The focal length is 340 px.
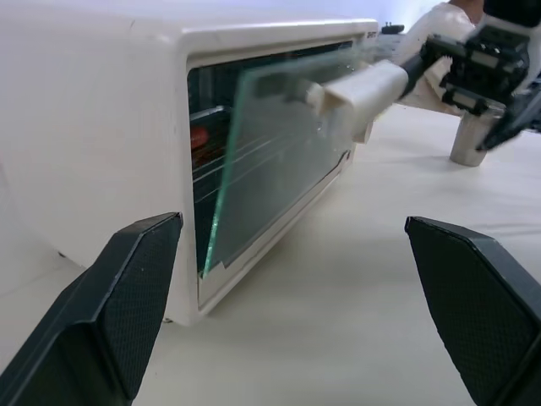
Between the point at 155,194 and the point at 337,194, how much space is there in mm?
286

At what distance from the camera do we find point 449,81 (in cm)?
27.4

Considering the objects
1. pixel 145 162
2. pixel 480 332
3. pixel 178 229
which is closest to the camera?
pixel 480 332

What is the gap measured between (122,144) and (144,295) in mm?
98

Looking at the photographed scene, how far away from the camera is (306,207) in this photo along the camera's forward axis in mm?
322

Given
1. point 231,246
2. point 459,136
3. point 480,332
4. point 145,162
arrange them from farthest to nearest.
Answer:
point 459,136 → point 231,246 → point 145,162 → point 480,332

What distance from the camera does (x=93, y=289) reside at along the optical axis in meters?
0.061

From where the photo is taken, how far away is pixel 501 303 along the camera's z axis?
63 millimetres

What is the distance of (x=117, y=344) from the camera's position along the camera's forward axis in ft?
0.203

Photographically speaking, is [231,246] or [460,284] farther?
[231,246]

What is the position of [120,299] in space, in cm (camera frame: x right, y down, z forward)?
(-2.9, 1.8, 6.3)

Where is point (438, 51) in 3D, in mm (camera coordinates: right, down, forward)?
(138, -126, 271)

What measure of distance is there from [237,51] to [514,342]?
0.138 metres

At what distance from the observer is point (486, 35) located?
25.3 cm

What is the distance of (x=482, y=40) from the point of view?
0.253m

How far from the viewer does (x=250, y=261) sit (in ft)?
0.808

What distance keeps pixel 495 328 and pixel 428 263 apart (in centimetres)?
2.7

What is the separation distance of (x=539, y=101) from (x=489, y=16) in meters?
0.076

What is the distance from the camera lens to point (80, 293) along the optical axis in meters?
0.061

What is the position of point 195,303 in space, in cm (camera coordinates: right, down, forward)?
(-4.2, 5.6, 18.8)

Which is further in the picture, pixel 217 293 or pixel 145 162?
pixel 217 293

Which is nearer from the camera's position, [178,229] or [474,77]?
[178,229]

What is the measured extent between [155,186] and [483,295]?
0.126 meters
